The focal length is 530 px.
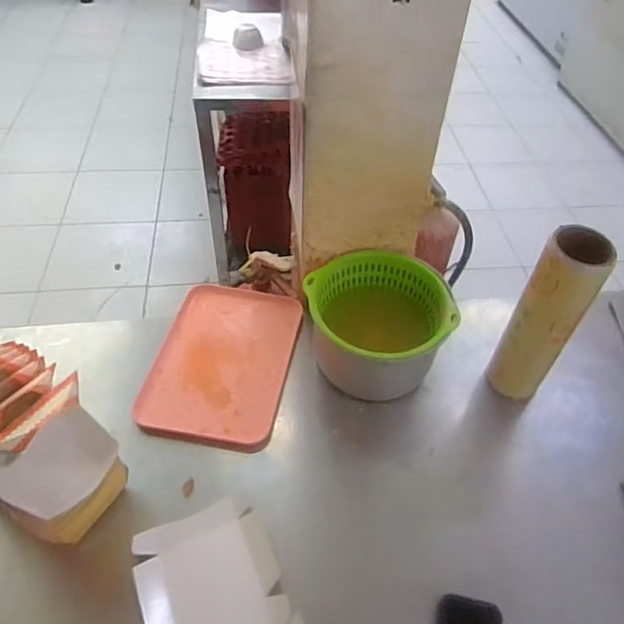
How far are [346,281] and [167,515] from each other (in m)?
0.46

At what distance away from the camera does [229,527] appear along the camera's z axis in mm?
753

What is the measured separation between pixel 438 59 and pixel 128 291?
1.84m

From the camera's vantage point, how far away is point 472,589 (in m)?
0.71

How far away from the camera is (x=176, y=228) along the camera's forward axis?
7.906 ft

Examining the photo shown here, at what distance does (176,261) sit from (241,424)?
66.22 inches

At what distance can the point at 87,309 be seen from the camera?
2.19 meters

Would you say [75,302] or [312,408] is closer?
[312,408]

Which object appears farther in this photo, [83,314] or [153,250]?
[153,250]

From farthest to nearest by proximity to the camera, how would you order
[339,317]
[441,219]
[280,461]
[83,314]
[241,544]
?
[83,314], [441,219], [339,317], [280,461], [241,544]

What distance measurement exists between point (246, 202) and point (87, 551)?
4.584ft

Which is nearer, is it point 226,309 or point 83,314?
point 226,309

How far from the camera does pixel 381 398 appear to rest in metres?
0.88

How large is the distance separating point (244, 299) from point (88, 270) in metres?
1.56

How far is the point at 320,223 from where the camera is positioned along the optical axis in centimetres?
87.6

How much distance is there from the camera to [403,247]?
0.93 meters

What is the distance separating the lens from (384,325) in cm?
93.8

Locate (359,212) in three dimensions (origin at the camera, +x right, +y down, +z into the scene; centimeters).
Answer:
(7.8, -16.5, 86.6)

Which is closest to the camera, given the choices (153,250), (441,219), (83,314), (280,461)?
(280,461)

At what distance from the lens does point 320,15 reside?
0.63 m

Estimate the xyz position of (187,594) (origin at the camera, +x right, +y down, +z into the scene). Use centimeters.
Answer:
(-15.8, 36.1, 70.4)

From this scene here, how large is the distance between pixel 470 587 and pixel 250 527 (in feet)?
1.02

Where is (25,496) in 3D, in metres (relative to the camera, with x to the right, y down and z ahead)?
(-0.317, 0.205, 0.624)
